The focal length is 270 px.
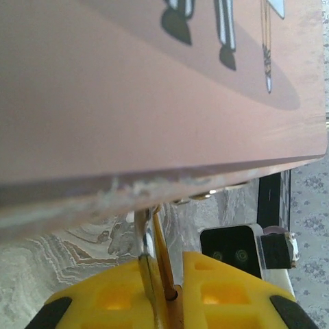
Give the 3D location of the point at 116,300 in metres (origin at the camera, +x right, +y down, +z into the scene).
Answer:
(-0.011, 0.032, 0.062)

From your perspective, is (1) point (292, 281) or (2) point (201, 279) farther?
(1) point (292, 281)

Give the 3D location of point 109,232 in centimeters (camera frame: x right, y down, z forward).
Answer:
(-3.3, 4.1, 16.1)

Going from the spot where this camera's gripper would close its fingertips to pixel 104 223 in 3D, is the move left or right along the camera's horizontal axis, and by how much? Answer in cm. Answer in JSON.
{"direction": "left", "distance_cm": 3.7}

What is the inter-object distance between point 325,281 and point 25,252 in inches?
29.60

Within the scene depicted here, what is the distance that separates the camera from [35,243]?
119mm

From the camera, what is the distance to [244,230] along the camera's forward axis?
0.610 feet

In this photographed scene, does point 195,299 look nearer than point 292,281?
Yes

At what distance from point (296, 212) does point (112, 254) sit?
710 mm

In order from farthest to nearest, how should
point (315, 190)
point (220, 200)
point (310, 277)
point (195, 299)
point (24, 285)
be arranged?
point (315, 190), point (310, 277), point (220, 200), point (24, 285), point (195, 299)

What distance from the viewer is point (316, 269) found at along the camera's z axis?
2.211 ft

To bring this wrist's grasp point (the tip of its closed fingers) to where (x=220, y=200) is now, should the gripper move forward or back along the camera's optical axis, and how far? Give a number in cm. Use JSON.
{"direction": "forward", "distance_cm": 24.4}

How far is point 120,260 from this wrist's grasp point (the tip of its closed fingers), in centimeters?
8.6

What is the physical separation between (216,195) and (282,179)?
285 millimetres

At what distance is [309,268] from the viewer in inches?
26.86

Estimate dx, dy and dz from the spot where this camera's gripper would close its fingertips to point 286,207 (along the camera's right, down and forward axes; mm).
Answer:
(277, 62, 516)

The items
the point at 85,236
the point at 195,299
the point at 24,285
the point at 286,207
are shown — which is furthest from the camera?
the point at 286,207

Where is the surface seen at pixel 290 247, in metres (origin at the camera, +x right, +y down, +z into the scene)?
(0.088, 0.058, 0.185)

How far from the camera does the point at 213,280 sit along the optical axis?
7.0 cm

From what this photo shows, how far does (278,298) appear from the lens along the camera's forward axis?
6.0 centimetres

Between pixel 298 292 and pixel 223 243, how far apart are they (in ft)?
2.06

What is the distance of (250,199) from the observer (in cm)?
48.0

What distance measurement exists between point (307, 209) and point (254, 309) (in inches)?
30.77

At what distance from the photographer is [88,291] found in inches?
2.52

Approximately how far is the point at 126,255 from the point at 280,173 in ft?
1.44

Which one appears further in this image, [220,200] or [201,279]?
[220,200]

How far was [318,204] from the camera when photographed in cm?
72.7
